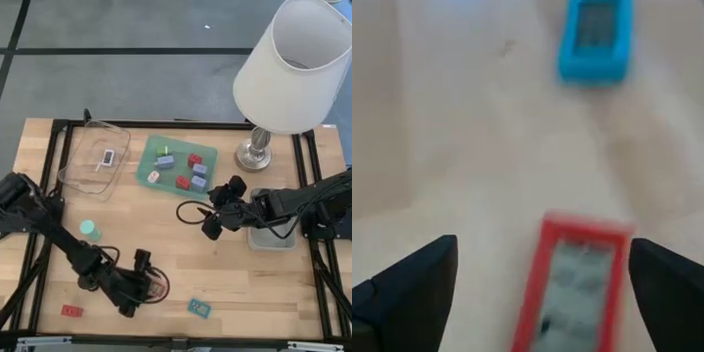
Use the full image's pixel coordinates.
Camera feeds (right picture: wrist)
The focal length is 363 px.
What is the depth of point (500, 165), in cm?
17.9
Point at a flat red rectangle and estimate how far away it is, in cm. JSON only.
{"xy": [572, 303], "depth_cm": 14.3}
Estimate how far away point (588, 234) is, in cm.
15.5
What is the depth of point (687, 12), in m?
0.206
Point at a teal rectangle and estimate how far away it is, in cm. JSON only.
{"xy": [597, 32], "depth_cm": 20.4}
